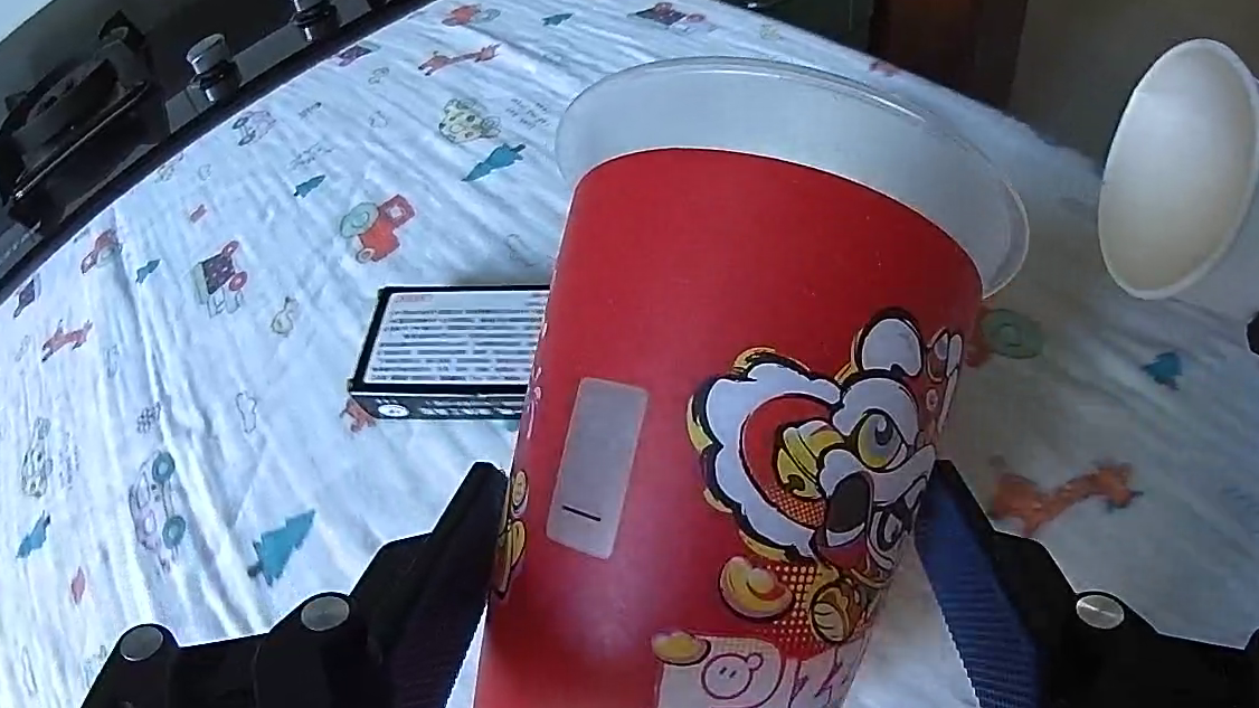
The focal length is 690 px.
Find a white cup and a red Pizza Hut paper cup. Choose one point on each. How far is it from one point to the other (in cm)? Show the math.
White cup: at (1251, 210), depth ≈ 10.9 cm
Red Pizza Hut paper cup: at (778, 255), depth ≈ 8.9 cm
Offset in the image plane ≈ 10.2 cm
Depth offset = 10.9 - 8.9 = 2.0 cm
Distance = √(offset in the image plane² + depth offset²) = √(10.2² + 2.0²) = 10.4 cm
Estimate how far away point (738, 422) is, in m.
0.09
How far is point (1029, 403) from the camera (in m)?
0.20
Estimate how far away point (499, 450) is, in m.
0.20
